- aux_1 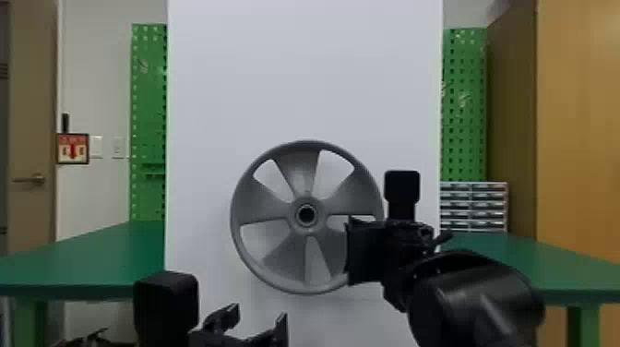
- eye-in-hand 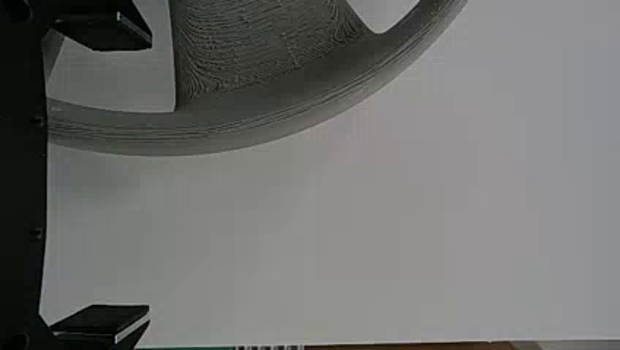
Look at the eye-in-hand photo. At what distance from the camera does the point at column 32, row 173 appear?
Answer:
I'd say 7.5 centimetres.
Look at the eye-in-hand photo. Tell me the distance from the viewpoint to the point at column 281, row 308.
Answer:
Its depth is about 22.4 centimetres.
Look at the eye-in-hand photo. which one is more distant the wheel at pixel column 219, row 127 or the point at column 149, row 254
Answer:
The farther one is the point at column 149, row 254.
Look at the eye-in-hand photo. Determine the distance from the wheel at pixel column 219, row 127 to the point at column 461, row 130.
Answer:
My estimate is 17.2 centimetres.
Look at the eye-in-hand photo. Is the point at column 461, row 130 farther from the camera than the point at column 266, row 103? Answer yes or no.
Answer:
yes
